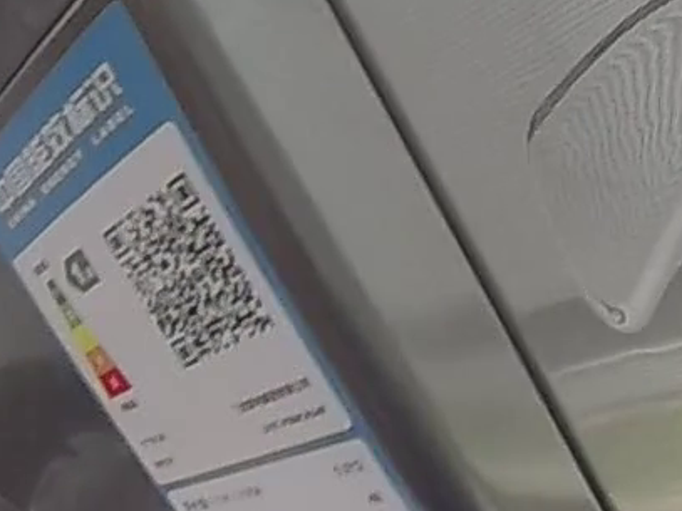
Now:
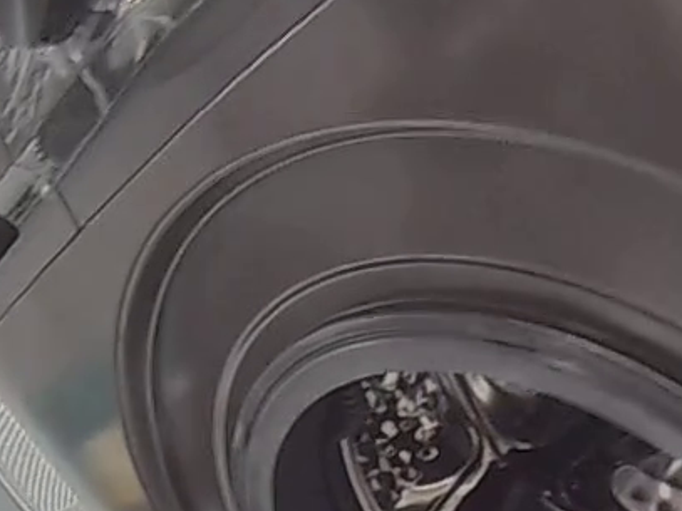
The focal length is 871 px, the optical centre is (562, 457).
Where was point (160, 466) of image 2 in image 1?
out of view
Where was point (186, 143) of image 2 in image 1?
out of view
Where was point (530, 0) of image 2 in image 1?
out of view
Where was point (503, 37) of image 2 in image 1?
out of view
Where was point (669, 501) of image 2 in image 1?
out of view
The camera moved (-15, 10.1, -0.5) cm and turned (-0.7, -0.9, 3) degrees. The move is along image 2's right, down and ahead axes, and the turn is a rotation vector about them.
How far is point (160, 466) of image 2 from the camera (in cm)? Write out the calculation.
Match in image 1: out of view, so can't triangulate
Depth by eye ~ 44.4 cm
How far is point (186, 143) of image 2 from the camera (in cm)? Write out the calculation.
Match in image 1: out of view, so can't triangulate
Depth by eye ~ 28.2 cm
